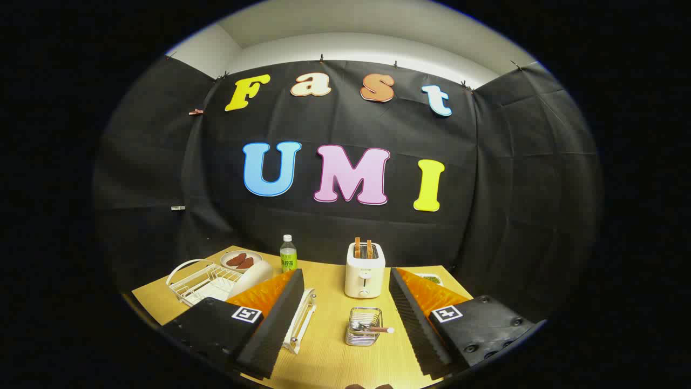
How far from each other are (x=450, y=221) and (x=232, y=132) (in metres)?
1.39

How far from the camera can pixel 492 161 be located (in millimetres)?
741

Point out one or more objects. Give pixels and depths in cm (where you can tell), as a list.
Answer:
- white plate [251,278]
- green bottle [288,254]: 57.3 cm
- white toaster [365,275]: 48.4 cm
- small dish [432,279]
- white wire dish rack [201,282]
- wooden table [330,356]

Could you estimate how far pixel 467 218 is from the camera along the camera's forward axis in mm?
868

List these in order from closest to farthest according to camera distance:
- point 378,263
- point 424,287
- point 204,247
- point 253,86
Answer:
point 424,287
point 378,263
point 253,86
point 204,247

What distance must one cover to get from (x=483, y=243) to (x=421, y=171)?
1.957ft

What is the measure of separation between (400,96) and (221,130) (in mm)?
1099

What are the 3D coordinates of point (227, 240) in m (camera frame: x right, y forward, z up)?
(-0.760, 0.868, -0.273)

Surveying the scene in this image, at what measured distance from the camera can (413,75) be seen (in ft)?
2.59

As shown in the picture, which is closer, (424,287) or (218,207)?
(424,287)

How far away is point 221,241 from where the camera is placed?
86.8 cm

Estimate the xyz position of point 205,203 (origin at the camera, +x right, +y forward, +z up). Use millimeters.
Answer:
(-913, 833, -15)

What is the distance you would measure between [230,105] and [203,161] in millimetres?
456

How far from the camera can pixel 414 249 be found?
0.87m

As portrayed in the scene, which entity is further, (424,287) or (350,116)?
(350,116)

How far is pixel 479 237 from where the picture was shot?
0.80m

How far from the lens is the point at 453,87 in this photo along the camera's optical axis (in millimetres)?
791

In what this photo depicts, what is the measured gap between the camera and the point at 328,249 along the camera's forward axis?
2.819 feet
